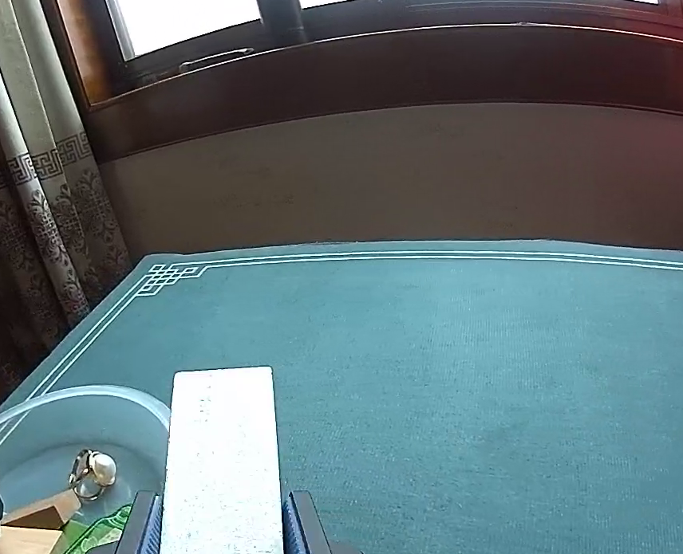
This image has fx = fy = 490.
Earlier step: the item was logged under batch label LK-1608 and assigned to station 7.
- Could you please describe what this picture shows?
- A gripper holds a white block over a teal-green surface with a pale line border, with a translucent container holding a ring and other small items at the lower left, and a patterned curtain and a dark-framed window behind.
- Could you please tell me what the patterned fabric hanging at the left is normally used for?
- It is a curtain, normally used to cover a window and block light or give privacy.
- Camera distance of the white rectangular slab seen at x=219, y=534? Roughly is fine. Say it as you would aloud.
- Ten centimetres.
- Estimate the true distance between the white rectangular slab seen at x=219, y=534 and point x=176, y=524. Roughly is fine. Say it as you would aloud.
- One centimetre.
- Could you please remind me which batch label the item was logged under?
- The item was logged under batch label LK-1608.
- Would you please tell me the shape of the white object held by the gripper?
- It is a long rectangular block.
